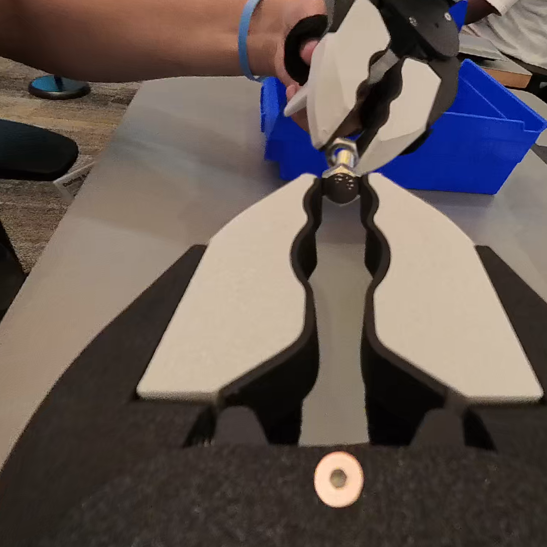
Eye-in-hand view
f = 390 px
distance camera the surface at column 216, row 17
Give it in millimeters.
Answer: 279 millimeters
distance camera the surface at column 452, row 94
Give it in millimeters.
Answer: 199 millimeters
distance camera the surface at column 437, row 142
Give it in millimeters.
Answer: 363 millimeters
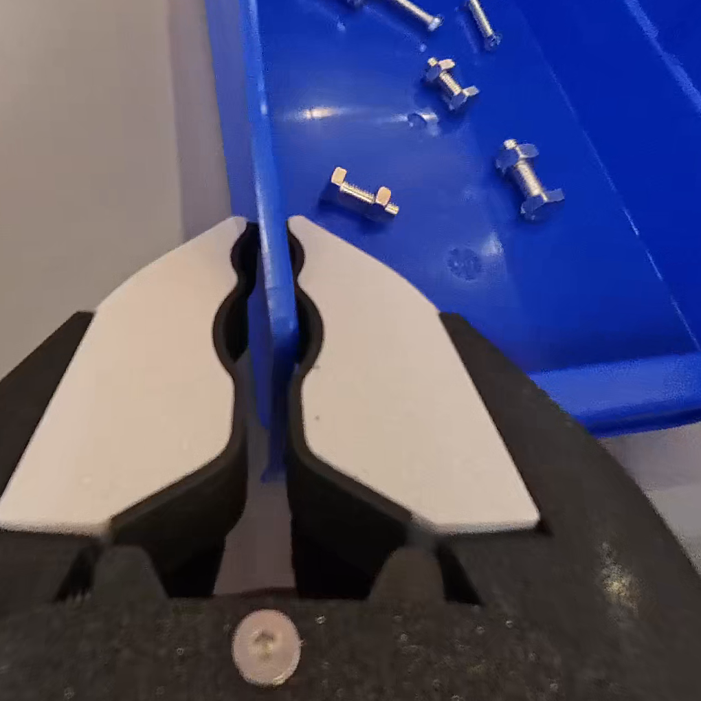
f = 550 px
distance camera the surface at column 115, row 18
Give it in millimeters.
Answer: 231 millimeters
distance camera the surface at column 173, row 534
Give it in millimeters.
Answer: 70 millimeters
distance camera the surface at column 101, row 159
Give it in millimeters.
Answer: 204 millimeters
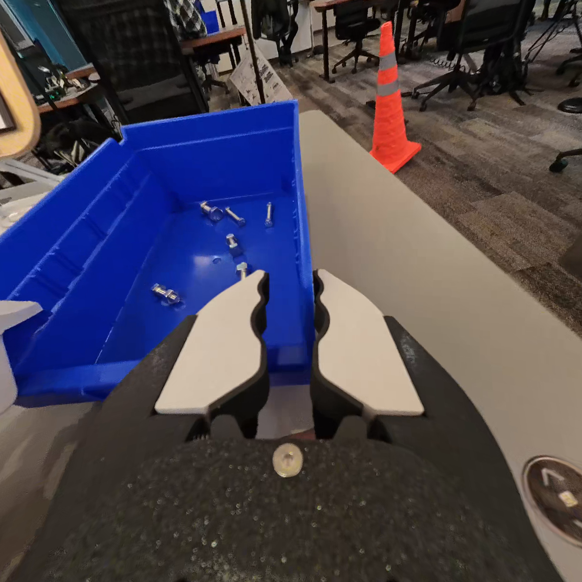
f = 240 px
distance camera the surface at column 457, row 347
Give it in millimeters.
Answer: 174 millimeters
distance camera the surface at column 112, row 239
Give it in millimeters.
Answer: 245 millimeters
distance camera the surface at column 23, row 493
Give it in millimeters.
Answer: 159 millimeters
